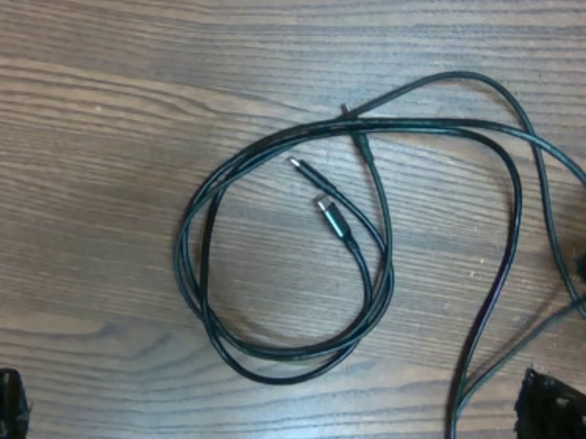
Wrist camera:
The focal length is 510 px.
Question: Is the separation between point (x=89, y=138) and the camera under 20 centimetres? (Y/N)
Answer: N

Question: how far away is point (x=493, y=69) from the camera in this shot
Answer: 33.5 centimetres

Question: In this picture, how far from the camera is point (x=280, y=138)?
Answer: 32.8 centimetres

